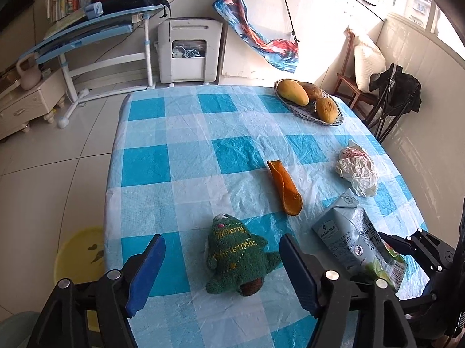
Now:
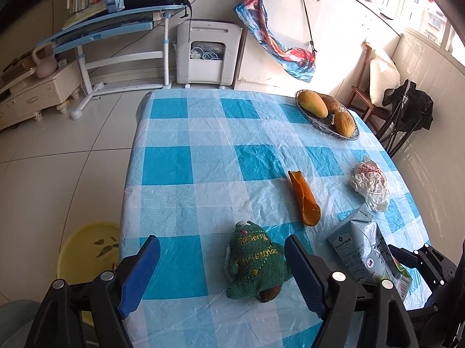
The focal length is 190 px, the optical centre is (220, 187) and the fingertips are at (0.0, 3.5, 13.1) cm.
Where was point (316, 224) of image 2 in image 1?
[299, 213]
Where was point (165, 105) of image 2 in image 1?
[143, 106]
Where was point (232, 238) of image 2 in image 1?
[210, 233]
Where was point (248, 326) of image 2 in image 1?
[233, 321]
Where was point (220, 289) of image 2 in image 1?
[201, 285]
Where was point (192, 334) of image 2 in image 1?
[178, 331]
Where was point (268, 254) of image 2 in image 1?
[246, 247]
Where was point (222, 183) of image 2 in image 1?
[200, 179]
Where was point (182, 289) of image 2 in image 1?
[163, 286]
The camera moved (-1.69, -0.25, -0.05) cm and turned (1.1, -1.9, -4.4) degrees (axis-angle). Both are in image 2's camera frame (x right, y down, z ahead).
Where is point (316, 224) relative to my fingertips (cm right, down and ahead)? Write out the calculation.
Match in image 1: (299, 213)
Lens distortion: too large to triangulate
Depth ≈ 17.8 cm
Right of the camera ≈ 10.0 cm
Down from the camera ≈ 3.8 cm
Offset = (right, down, depth) - fingertips = (10.0, 3.8, 17.8) - (0.0, 3.5, 13.1) = (10.0, 0.3, 4.7) cm
Between the fingers? no
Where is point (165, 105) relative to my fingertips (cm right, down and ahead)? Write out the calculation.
Match in image 1: (143, 106)
Lens distortion: too large to triangulate
Depth ≈ 26.7 cm
Right of the camera ≈ -8.6 cm
Down from the camera ≈ -12.8 cm
Offset = (right, down, depth) - fingertips = (-8.6, -12.8, 26.7) - (0.0, 3.5, 13.1) = (-8.6, -16.3, 13.6) cm
Between the fingers? no
